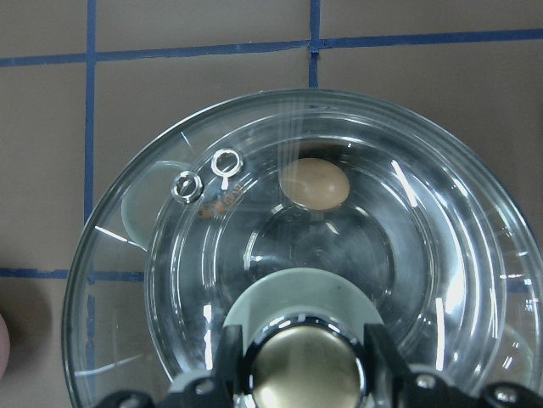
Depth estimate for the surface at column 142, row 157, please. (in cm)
21.3
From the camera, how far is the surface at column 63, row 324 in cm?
20.2
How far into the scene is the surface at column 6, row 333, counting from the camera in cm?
41.5
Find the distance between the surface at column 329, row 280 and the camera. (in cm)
16.7
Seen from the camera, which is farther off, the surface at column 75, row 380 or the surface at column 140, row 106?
surface at column 140, row 106
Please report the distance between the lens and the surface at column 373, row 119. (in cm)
21.5
